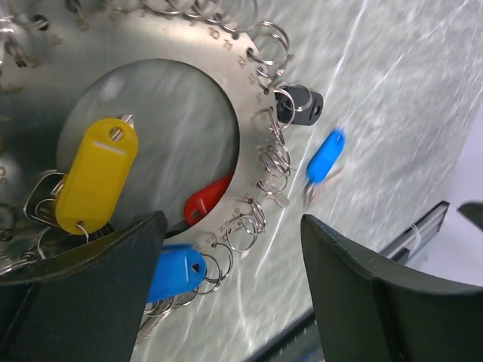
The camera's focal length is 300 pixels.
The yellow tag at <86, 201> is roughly 2.1 cm across.
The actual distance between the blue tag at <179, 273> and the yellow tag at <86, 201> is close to 6.0 cm.
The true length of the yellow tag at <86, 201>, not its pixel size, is 4.9 cm.
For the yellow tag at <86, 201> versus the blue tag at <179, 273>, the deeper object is the blue tag.
